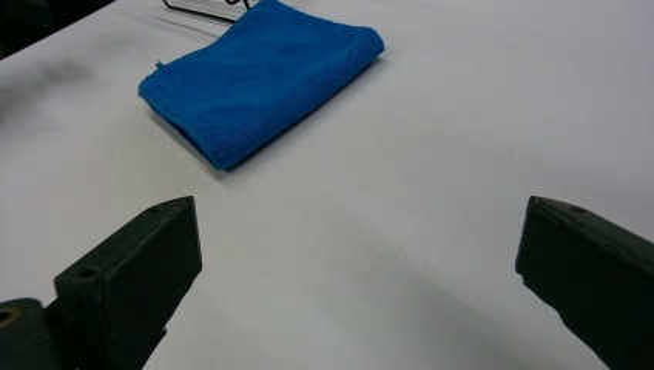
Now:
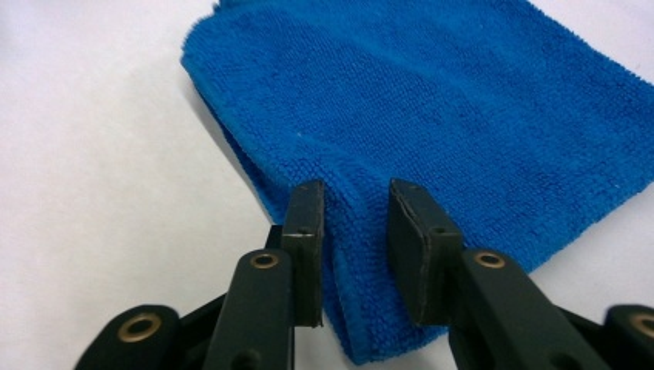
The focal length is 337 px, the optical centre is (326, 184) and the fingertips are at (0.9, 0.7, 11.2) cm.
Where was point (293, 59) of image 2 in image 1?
[191, 77]
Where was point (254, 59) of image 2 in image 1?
[172, 83]
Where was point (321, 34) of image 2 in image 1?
[204, 63]
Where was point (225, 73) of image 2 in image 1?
[156, 90]
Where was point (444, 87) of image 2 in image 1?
[261, 63]
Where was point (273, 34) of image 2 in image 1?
[181, 71]
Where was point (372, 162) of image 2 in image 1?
[227, 101]
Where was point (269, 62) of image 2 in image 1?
[179, 82]
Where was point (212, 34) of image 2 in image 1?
[152, 78]
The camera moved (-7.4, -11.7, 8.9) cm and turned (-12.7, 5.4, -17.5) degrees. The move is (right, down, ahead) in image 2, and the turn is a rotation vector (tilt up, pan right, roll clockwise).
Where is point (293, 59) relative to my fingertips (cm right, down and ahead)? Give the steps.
In image 1: (191, 77)
Lens distortion: small
Without the rotation = (191, 77) rotated by (12.7, -5.4, 17.5) degrees = (192, -68)
Disparity in y = -68 - 59 = -127 px
Pixels from centre = -68 - 184 = -252 px
Depth = (focal length * move down - pixels from centre * move ahead) / disparity = (337 * (-11.7) - (-252) * 8.9) / (-127) = (-3942.9 - (-2242.8)) / (-127) = -1700.1 / (-127) = 13.4 cm
Right of the camera = (x - centre x) * depth / focal length = (293 - 326) * 13.4 / 337 = -1.3 cm
Down from the camera = (y - centre y) * depth / focal length = (59 - 184) * 13.4 / 337 = -5.0 cm
From the fingertips = (right, down, depth) - fingertips = (-1.3, -5.0, 13.4) - (0.9, 0.7, 11.2) = (-2.2, -5.7, 2.2) cm
If I closed now, would that point be between the fingertips? no
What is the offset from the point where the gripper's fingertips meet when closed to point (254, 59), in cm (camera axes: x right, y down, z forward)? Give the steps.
In image 1: (172, 83)
Lens distortion: small
Without the rotation = (172, 83) rotated by (12.7, -5.4, 17.5) degrees = (168, -69)
Disparity in y = -69 - 59 = -128 px
Pixels from centre = -69 - 184 = -253 px
Depth = (focal length * move down - pixels from centre * move ahead) / disparity = (337 * (-11.7) - (-253) * 8.9) / (-128) = (-3942.9 - (-2251.7)) / (-128) = -1691.2 / (-128) = 13.2 cm
Right of the camera = (x - centre x) * depth / focal length = (254 - 326) * 13.2 / 337 = -2.8 cm
Down from the camera = (y - centre y) * depth / focal length = (59 - 184) * 13.2 / 337 = -4.9 cm
From the fingertips = (right, down, depth) - fingertips = (-2.8, -4.9, 13.2) - (0.9, 0.7, 11.2) = (-3.7, -5.6, 2.0) cm
If I closed now, would that point be between the fingertips? no
